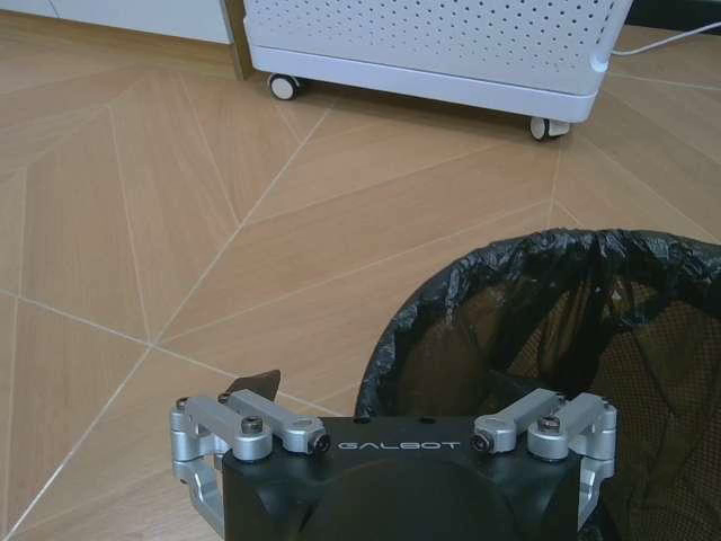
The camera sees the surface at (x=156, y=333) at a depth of 52.7 cm.
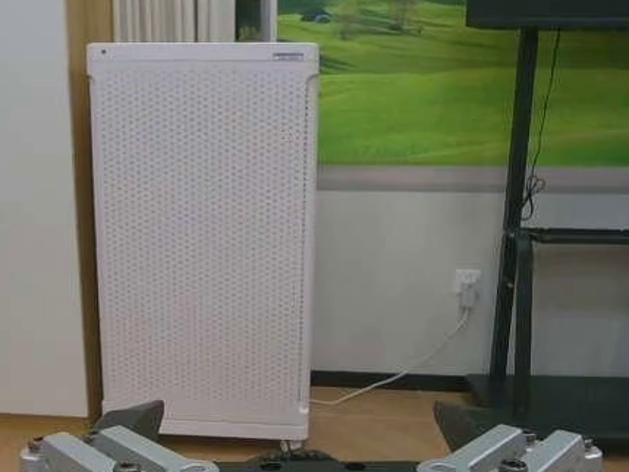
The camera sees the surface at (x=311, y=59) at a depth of 140.2 cm.
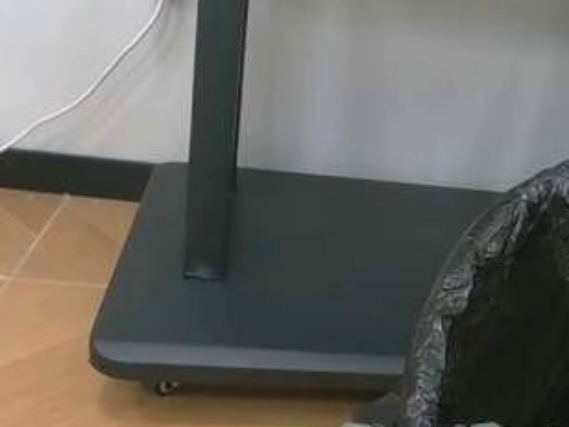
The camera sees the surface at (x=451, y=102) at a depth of 101.2 cm.
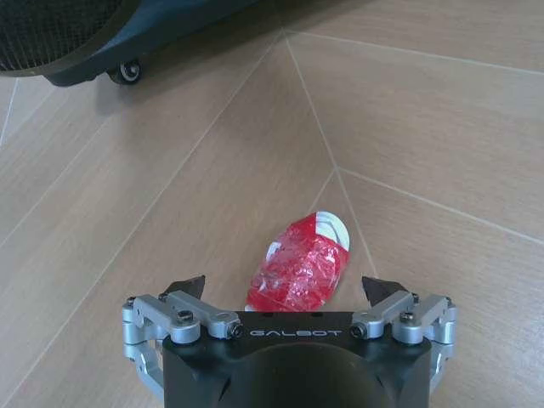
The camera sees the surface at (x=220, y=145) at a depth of 33.1 cm.
